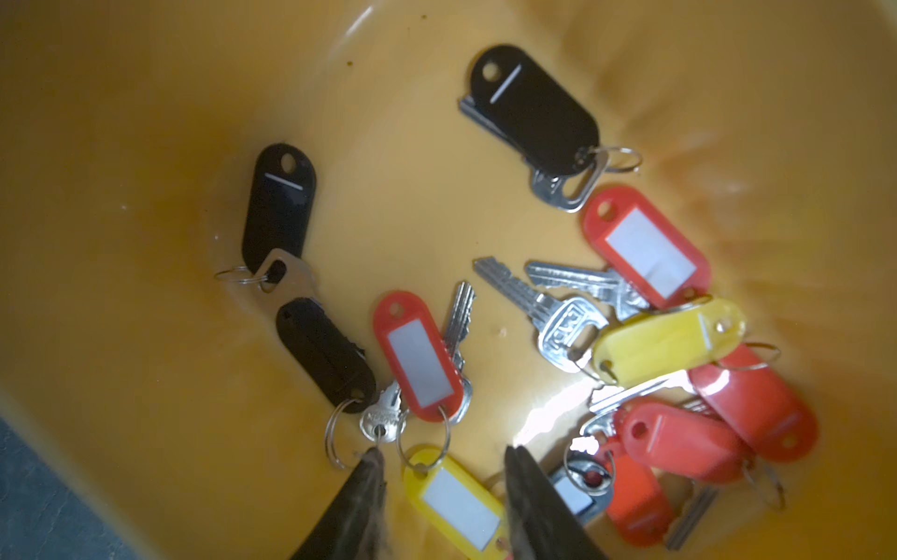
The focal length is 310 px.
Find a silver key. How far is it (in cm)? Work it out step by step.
Position in the image: (605, 286)
Opposite edges: (538, 261), (647, 308)
Size in the image = √((647 - 538)² + (308 - 261)²) = 119 px
True size ≈ 4.2 cm
Distance from the camera = focal length · true size / size in the image = 310 · 4.2 / 119 = 10.9 cm
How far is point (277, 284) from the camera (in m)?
0.122
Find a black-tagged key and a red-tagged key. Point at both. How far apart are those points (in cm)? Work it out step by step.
Black-tagged key: at (521, 100), depth ≈ 10.6 cm
Red-tagged key: at (630, 234), depth ≈ 10.7 cm
Gap in the image plane ≈ 5.7 cm
Depth gap = 10.7 - 10.6 = 0.1 cm
Straight-line distance = √(gap in the image plane² + depth gap²) = √(5.7² + 0.1²) = 5.7 cm
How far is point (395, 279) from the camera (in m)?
0.120
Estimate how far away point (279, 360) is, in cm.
12.2
